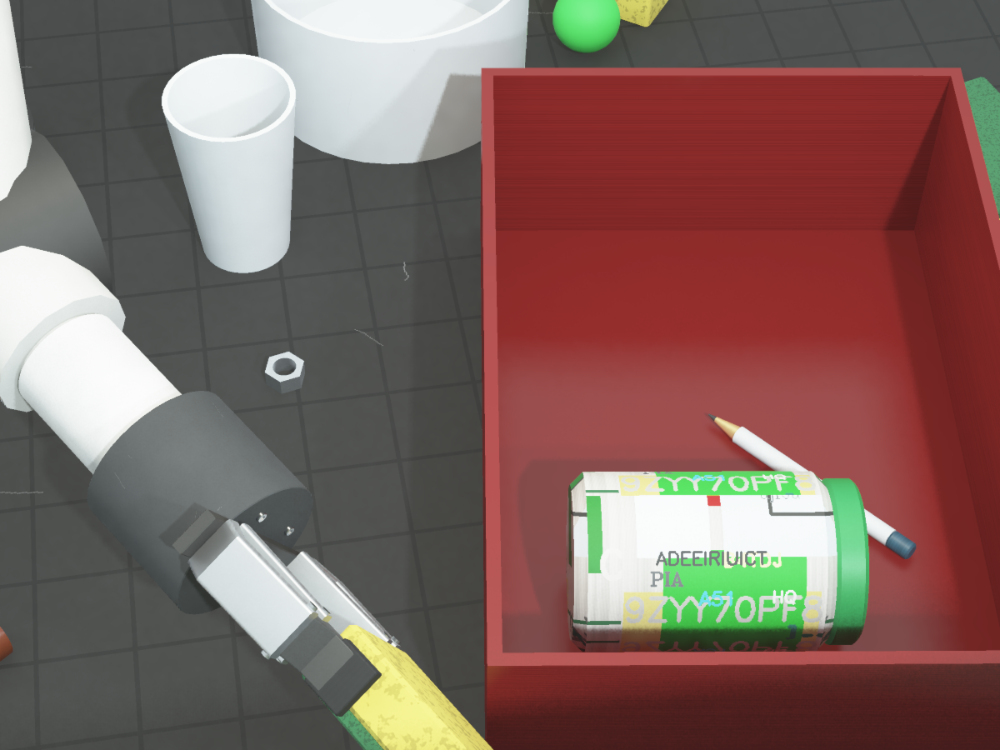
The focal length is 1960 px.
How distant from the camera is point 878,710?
2.755 feet

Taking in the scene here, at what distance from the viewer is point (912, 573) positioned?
0.986 metres

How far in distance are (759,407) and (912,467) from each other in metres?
0.087

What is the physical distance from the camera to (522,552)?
992mm

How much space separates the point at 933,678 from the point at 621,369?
1.005 ft

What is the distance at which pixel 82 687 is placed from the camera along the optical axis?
0.940 meters

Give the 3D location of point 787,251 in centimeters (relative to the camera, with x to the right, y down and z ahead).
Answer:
(16.7, -7.2, 113.5)

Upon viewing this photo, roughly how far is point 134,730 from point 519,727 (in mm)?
198

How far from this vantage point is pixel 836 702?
83.4cm

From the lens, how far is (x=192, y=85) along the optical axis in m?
1.079

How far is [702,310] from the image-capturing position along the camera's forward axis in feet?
3.621

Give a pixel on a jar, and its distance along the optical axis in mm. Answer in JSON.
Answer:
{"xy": [715, 562], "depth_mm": 894}

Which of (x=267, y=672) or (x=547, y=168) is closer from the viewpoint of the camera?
(x=267, y=672)

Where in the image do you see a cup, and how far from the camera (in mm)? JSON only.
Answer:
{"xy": [238, 168], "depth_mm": 1051}

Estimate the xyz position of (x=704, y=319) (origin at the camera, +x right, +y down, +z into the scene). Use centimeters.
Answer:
(11.5, -3.1, 109.9)

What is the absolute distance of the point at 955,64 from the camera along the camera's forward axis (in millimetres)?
1252

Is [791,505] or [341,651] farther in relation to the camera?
[791,505]

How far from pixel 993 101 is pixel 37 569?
2.029 ft

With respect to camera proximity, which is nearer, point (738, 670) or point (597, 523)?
point (738, 670)
